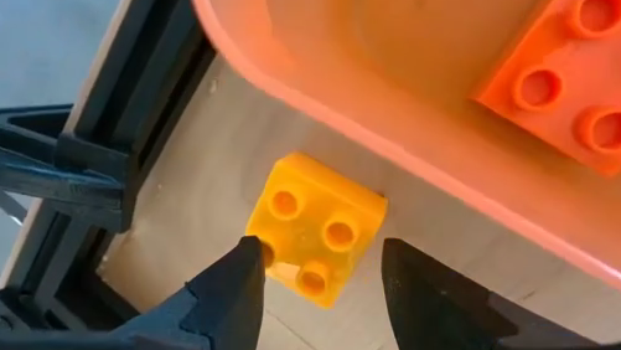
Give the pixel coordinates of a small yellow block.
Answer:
(316, 225)

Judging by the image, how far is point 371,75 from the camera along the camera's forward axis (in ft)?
0.346

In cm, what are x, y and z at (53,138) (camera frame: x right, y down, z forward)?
(-7.9, -1.1, 11.8)

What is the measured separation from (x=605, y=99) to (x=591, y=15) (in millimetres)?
16

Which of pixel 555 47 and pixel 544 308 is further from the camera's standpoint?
pixel 544 308

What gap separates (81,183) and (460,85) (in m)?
0.107

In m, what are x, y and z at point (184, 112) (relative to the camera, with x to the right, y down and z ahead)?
(-0.040, -0.020, 0.124)

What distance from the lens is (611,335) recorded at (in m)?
0.112

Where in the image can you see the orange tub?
(384,145)

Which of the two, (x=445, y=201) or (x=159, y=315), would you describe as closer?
(x=159, y=315)

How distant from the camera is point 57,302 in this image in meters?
0.141

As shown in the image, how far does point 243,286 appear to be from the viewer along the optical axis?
0.245 ft

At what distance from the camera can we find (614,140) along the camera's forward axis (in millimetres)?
82

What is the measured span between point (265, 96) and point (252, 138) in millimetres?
13

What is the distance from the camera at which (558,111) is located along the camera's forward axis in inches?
3.26

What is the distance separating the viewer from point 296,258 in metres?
0.105

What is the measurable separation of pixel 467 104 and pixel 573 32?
2.8cm

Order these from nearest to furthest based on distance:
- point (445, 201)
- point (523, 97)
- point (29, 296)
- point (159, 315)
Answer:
point (159, 315), point (523, 97), point (445, 201), point (29, 296)

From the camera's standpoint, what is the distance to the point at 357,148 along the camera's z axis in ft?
0.374

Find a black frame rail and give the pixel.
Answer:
(151,68)
